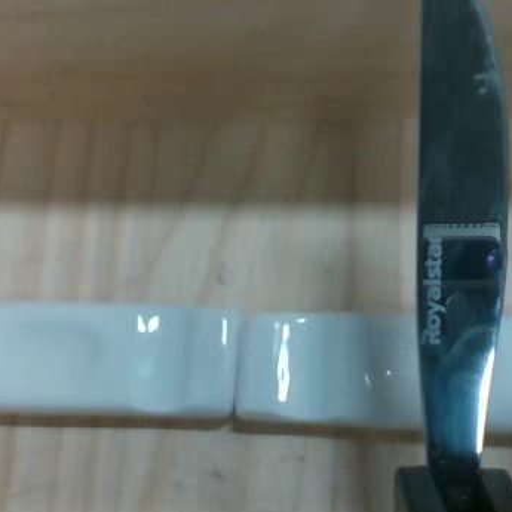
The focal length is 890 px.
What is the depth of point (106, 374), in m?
0.262
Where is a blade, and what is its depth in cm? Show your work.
Pixel: (463, 132)
Endpoints: (417, 233), (505, 235)
Apparent size = sqrt((505 - 417)^2 + (235 - 233)^2) = 88 px
Actual size ≈ 1.7 cm
Depth = focal length * actual size / apparent size = 890 * 1.7 / 88 = 17.2 cm
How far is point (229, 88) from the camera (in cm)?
26.6
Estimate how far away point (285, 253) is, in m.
0.274
